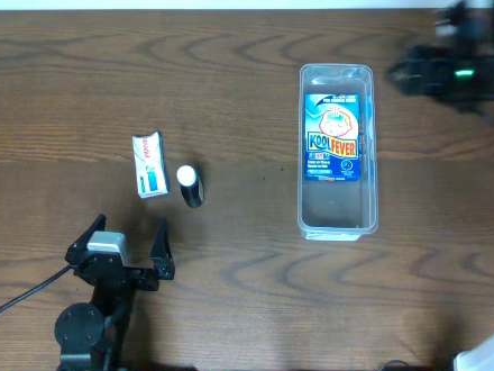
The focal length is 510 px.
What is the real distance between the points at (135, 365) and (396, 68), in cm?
56.0
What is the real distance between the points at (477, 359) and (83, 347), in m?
0.47
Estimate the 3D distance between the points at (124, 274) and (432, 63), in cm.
49.3
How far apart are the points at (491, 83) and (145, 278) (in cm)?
48.0
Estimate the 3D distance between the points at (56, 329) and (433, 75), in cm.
56.4
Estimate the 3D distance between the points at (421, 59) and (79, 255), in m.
0.53
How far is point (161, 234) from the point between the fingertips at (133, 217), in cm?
6.3
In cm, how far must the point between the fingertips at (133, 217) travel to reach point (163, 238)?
7.1
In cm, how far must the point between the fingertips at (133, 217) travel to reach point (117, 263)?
8.2
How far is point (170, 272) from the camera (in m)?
0.72
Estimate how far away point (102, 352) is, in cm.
62.4
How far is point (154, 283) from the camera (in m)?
0.72
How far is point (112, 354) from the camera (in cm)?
65.7
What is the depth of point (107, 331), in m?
0.61
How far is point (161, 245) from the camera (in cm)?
71.0
